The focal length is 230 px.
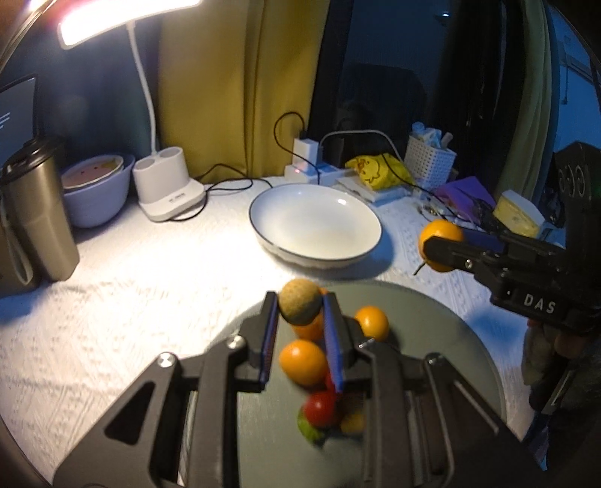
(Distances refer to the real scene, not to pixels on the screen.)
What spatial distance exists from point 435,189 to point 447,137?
0.14 m

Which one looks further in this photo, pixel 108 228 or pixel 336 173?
pixel 336 173

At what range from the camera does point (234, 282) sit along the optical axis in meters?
0.23

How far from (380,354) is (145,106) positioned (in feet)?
1.22

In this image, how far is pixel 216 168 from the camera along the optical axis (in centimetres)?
39.6

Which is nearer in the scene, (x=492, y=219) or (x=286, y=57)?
(x=286, y=57)

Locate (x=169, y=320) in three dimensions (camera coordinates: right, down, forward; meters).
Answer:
(-0.121, 0.072, 0.182)

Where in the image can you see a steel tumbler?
(36, 214)

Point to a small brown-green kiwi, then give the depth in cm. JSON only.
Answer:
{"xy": [300, 306], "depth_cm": 11.0}

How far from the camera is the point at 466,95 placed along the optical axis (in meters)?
0.65

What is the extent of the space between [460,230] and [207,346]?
0.743 feet

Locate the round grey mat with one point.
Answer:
(432,350)

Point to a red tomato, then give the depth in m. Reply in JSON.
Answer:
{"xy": [319, 410], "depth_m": 0.121}

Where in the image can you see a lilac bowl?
(96, 194)

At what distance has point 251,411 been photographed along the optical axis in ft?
0.44

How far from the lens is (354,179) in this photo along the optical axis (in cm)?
43.2

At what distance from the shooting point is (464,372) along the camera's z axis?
161mm

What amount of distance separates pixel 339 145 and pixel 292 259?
28.9 cm

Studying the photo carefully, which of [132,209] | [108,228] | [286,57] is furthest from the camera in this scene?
[132,209]

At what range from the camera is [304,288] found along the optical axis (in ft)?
0.37

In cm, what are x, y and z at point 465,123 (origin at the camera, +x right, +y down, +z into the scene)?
(77.1, -55.2, 74.9)

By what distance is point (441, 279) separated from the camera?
10.58 inches
